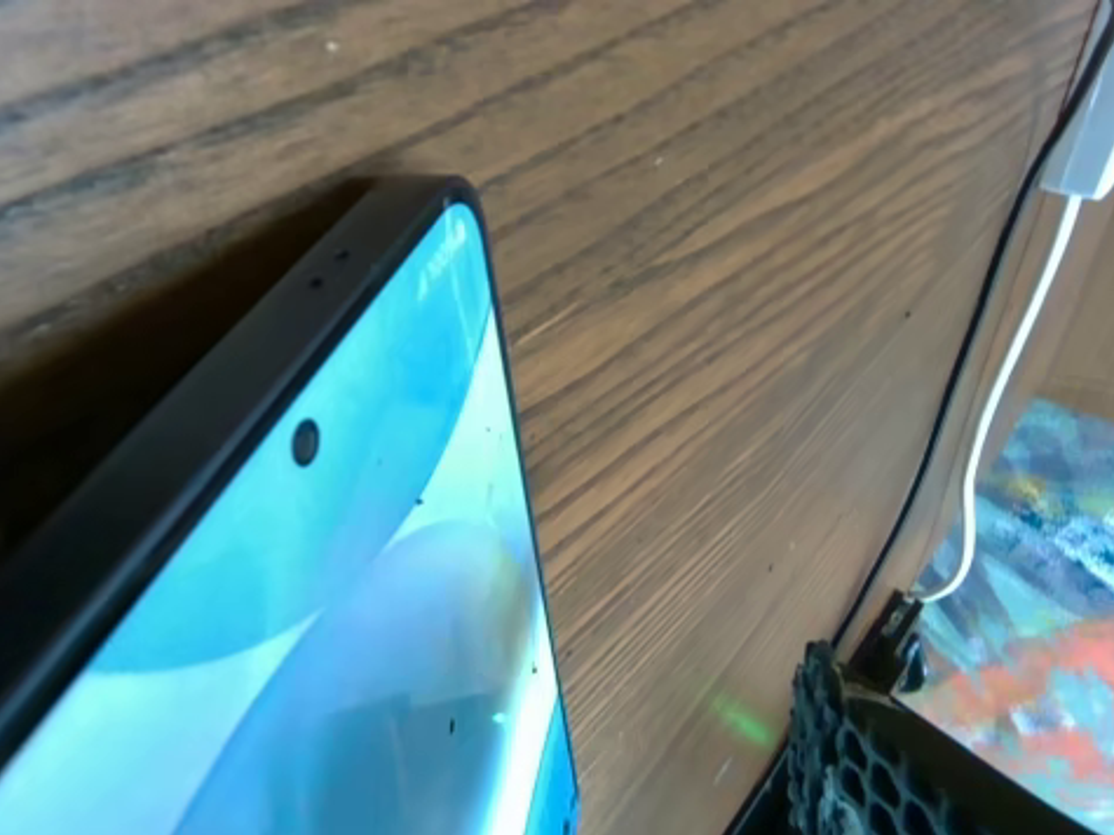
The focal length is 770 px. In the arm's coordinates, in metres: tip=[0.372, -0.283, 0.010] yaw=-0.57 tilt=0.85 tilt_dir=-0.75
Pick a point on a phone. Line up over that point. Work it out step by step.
Phone: pixel (247, 667)
Where the gripper would land: (417, 588)
Offset right in the image ≈ -0.032 m
Offset up in the image ≈ 0.032 m (as if seen from straight overhead; perspective puts the point's pixel below the landing spot)
Image right, in the arm's axes = (cos(yaw), sin(yaw)) = (cos(-0.57), sin(-0.57)) = (0.842, -0.540)
Image up, in the arm's axes = (-sin(yaw), cos(yaw)) = (0.540, 0.842)
Move = offset right * image right + offset up * image up = -0.032 * (0.842, -0.540) + 0.032 * (0.540, 0.842) = (-0.010, 0.044) m
Target = tip + move = (0.372, -0.283) + (-0.010, 0.044) = (0.362, -0.239) m
Length of the move = sqrt((-0.010)^2 + 0.044^2) = 0.045 m
Lined up before moving (within 0.02 m)? 0.045 >= 0.02, so no
